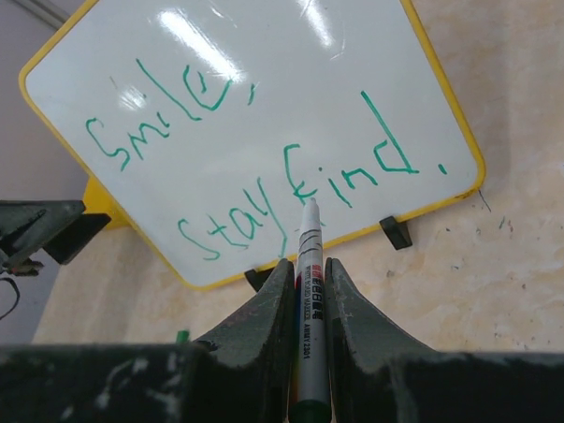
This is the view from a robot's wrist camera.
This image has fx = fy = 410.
1. Say whether pixel (248, 329) is located less than 20 cm from the camera that shot this. (Y/N)
Y
2. How much farther from the viewer is pixel (108, 264) than pixel (237, 9) in centimeters?
37.4
3. Is it pixel (18, 107) or pixel (379, 295) that's farther from the camera?
pixel (18, 107)
4. How far does pixel (420, 255) lie from the point of view of this shot in centimeters?
34.5
